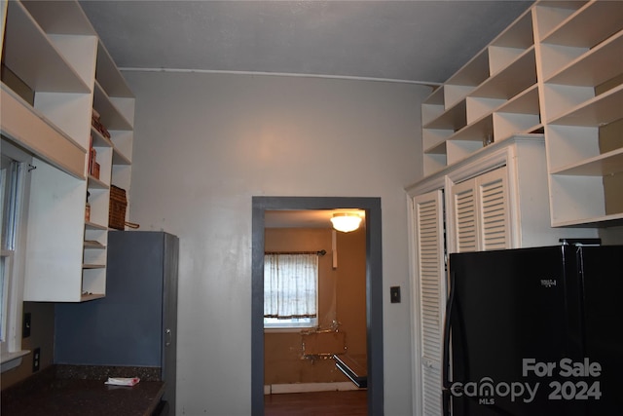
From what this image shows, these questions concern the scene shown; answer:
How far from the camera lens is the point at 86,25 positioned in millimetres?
2113

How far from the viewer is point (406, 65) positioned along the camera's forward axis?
3.09 m

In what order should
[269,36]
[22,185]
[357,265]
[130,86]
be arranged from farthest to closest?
[357,265] > [130,86] > [269,36] > [22,185]

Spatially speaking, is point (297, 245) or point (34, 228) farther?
point (297, 245)

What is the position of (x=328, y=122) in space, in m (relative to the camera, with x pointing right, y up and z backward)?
(0.12, 0.59, -3.29)

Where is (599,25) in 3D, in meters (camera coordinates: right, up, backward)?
(1.17, 0.74, -1.95)

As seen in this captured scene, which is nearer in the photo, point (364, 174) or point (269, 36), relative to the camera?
point (269, 36)

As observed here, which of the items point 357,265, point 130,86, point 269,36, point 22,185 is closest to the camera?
point 22,185

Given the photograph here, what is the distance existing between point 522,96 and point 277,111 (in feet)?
5.23

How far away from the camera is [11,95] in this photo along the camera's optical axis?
1470 mm

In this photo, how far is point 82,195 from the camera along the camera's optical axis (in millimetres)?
2133

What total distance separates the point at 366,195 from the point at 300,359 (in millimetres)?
4249

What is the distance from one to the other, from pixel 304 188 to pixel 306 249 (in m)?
4.18

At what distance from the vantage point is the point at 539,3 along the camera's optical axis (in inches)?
82.3

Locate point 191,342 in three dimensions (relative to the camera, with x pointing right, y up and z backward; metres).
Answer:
(-0.75, -0.84, -3.01)

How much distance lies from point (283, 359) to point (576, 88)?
5644 mm

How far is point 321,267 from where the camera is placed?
7305 mm

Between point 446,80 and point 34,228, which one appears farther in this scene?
point 446,80

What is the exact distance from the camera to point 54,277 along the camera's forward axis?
2.10 meters

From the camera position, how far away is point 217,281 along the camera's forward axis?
307 centimetres

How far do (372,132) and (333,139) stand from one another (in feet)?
0.93

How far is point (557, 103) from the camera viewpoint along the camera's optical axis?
2.05m

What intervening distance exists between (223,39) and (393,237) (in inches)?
65.5
